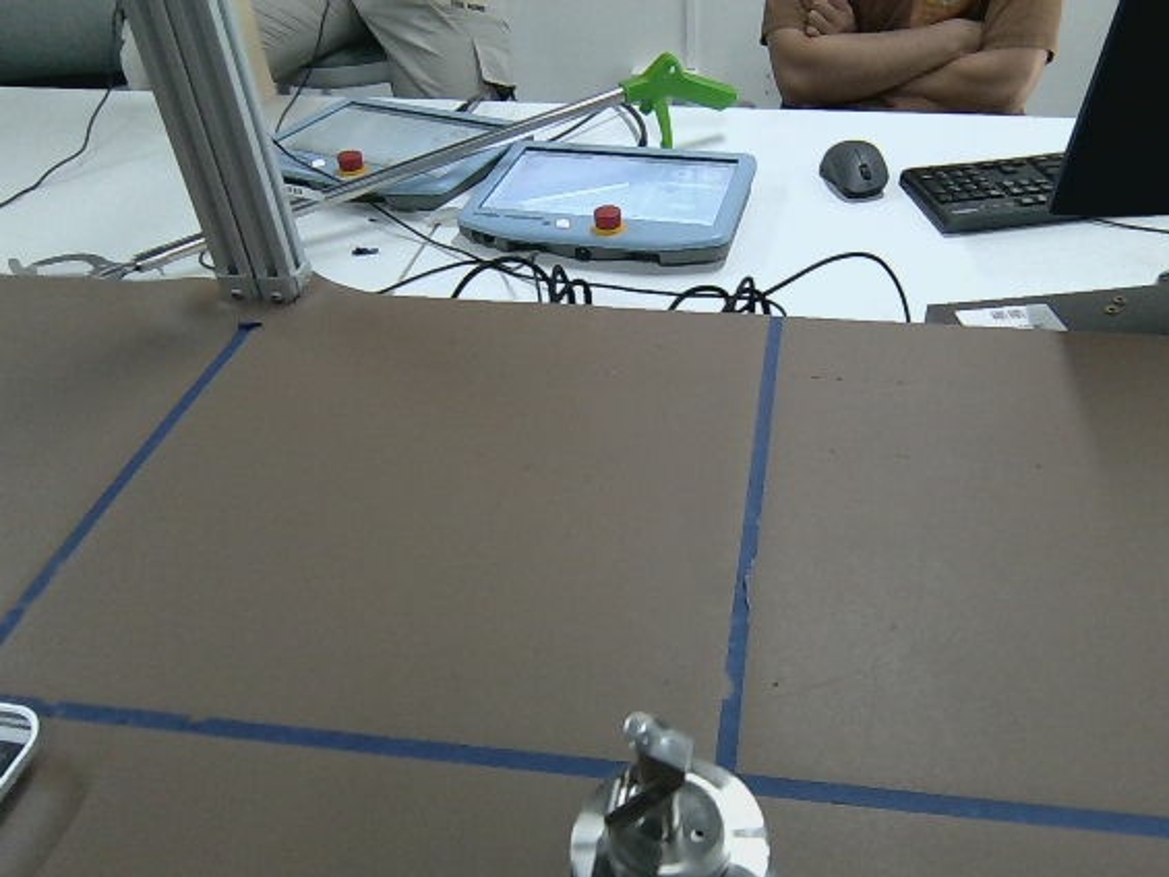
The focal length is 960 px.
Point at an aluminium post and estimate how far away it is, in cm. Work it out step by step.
Location: (205, 143)
Edges: (176, 160), (265, 133)
Span in the image = sqrt((265 - 176)^2 + (160 - 133)^2) = 93 px
Real span: about 6.7 cm
Distance = focal length * real span / span in the image = 960 * 6.7 / 93 = 69.2 cm
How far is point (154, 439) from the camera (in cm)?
63.1
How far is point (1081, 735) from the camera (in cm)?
45.5
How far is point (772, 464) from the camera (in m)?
0.604
